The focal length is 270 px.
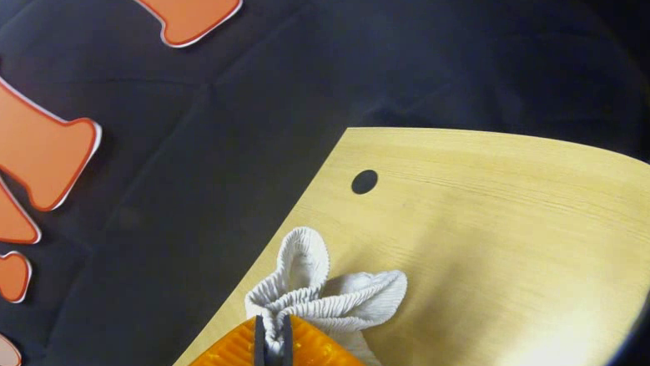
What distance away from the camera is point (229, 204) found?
1.485ft

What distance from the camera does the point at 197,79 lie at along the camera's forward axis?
0.353 metres

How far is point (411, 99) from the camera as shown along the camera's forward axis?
24.71 inches

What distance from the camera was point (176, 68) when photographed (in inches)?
12.75

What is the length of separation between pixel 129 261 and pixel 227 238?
0.189 metres

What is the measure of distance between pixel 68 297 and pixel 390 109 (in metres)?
0.820

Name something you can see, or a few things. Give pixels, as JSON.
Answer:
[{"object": "ribbed white waist", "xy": [329, 297]}]

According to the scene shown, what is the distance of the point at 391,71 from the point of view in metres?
0.589

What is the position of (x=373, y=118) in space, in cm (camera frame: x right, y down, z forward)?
(12.5, -18.2, 64.6)

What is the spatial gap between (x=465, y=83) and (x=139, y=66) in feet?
2.382

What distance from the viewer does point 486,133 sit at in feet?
1.233

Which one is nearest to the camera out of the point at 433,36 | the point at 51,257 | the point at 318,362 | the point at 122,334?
the point at 318,362

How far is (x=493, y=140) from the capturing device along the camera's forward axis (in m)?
0.358

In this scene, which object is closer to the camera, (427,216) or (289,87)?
(427,216)

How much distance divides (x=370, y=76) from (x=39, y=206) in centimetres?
70.9

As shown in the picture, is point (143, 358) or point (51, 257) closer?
point (51, 257)

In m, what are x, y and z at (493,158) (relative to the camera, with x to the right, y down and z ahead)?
(0.254, -0.046, 0.340)

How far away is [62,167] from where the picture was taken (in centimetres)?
23.0
